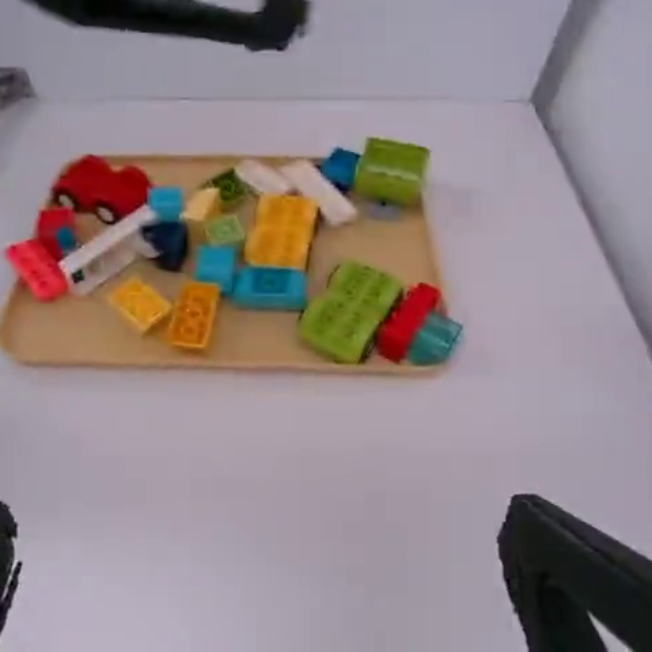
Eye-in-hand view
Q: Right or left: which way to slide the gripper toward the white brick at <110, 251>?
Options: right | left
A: left
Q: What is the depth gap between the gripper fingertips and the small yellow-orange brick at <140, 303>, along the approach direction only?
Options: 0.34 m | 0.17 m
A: 0.34 m
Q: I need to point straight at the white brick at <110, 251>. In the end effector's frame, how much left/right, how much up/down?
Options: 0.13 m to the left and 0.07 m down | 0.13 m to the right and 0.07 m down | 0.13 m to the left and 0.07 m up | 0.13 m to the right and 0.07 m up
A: 0.13 m to the left and 0.07 m down
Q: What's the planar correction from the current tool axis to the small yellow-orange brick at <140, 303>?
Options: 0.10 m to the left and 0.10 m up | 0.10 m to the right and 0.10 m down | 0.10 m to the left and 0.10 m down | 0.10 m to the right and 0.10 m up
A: 0.10 m to the left and 0.10 m down
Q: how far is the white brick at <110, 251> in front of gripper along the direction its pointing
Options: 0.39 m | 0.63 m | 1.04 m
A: 0.39 m
